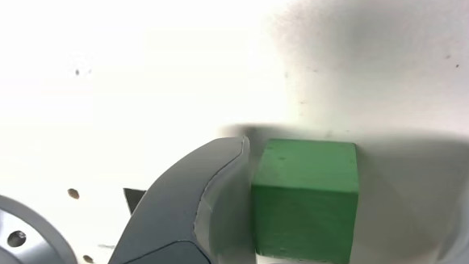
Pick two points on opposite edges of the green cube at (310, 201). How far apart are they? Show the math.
Physical size ≈ 3.9 cm
Edge pixels: (251, 198), (357, 204)
Apparent size = √((357 - 251)² + (204 - 198)²) = 106 px
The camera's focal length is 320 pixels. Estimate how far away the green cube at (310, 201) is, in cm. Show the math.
Depth = focal length · physical size / apparent size = 320 · 3.9 / 106 = 11.8 cm
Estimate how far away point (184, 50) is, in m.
0.141
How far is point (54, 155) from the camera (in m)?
0.196
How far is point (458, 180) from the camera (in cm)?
14.2
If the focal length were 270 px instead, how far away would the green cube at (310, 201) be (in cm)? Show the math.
Depth = focal length · physical size / apparent size = 270 · 3.9 / 106 = 9.9 cm
